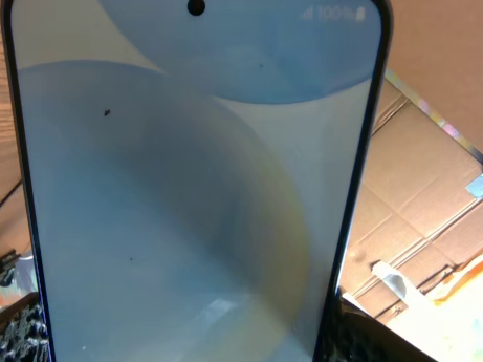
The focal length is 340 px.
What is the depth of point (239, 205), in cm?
7.8
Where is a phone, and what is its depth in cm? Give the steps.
Position in the image: (194, 103)
Edge pixels: (25, 188), (357, 188)
Size in the image = 357 − 25 = 332 px
Physical size ≈ 7.4 cm
Distance from the camera = focal length × physical size / size in the image = 340 × 7.4 / 332 = 7.6 cm
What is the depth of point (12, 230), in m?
0.577
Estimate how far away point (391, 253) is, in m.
0.909
